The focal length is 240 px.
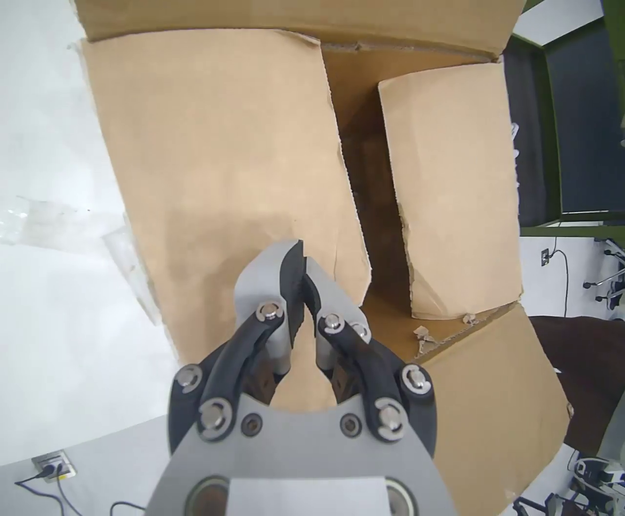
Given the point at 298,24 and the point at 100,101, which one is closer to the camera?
the point at 100,101

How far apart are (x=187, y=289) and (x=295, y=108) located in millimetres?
117

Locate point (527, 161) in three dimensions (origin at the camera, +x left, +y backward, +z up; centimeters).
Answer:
(-81.0, -79.0, 35.7)

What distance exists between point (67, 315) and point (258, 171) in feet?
0.855

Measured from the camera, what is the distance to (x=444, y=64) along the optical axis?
18.2 centimetres

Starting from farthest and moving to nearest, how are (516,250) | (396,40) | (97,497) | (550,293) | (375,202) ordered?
(550,293)
(97,497)
(375,202)
(516,250)
(396,40)

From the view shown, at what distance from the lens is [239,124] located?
12.2 centimetres

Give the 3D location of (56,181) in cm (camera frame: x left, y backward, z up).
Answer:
(24.3, -21.1, 7.7)

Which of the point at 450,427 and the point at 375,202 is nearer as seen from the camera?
the point at 450,427

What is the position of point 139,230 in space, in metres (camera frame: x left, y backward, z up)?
(0.079, -0.109, 0.014)

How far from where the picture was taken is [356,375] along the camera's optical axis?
7.2 cm

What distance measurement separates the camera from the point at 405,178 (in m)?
0.203

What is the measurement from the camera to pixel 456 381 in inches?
7.15

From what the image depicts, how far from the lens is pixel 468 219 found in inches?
8.17

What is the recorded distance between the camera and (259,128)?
0.412 feet

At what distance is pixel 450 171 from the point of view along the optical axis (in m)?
0.202

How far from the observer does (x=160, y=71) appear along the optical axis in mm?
104

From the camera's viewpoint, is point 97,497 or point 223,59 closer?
point 223,59

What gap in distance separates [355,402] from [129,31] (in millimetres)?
177

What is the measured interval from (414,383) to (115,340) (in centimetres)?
29.9

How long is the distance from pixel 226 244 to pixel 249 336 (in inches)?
2.40

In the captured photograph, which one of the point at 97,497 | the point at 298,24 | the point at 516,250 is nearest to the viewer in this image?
the point at 298,24

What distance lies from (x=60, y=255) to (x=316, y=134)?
27.2 centimetres
